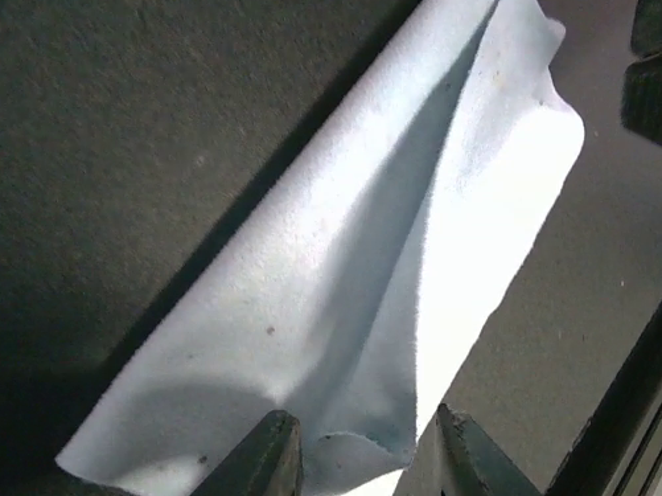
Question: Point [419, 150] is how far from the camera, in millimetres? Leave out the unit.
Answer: 109

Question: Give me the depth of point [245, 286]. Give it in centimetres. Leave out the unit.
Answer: 8.9

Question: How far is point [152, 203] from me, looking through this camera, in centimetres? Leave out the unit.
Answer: 7.8

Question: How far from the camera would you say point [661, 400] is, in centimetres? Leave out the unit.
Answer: 23.8

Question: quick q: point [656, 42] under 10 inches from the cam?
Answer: yes

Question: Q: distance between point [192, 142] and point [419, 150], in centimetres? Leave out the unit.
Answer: 4.9

